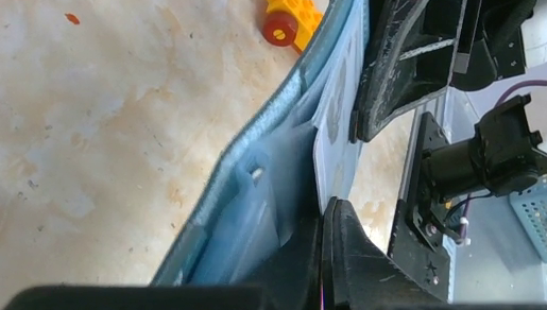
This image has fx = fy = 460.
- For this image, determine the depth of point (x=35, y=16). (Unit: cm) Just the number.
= 23.6
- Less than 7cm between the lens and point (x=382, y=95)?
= no
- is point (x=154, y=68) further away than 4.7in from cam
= yes
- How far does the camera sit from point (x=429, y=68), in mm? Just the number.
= 202
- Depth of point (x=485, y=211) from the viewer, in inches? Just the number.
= 27.3
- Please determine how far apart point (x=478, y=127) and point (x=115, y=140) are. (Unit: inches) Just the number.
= 15.9
